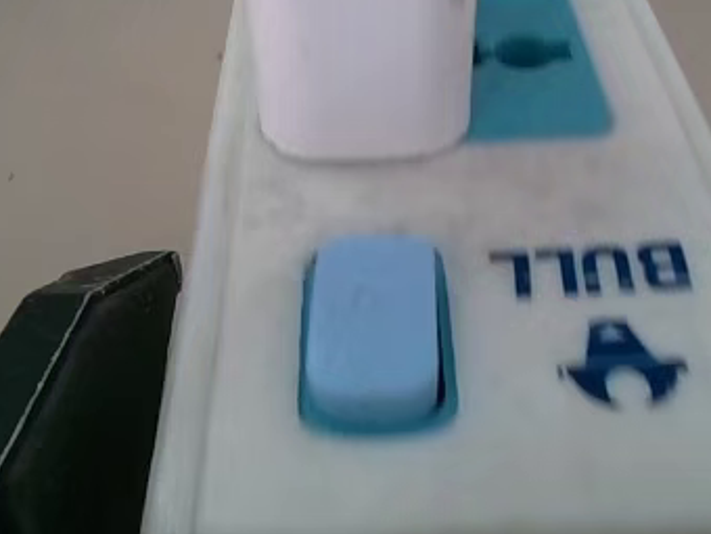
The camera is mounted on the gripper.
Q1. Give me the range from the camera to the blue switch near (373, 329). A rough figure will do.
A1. From where the picture was taken, the blue switch near (373, 329) is about 3 inches away.

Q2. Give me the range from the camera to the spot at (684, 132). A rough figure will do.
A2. From where the picture was taken, the spot at (684, 132) is about 3 inches away.

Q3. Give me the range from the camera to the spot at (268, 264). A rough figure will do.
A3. From where the picture was taken, the spot at (268, 264) is about 3 inches away.

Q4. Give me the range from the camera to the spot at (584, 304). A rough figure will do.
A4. From where the picture was taken, the spot at (584, 304) is about 3 inches away.

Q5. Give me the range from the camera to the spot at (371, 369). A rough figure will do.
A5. From where the picture was taken, the spot at (371, 369) is about 3 inches away.

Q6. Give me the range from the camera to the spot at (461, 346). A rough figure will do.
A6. From where the picture was taken, the spot at (461, 346) is about 3 inches away.

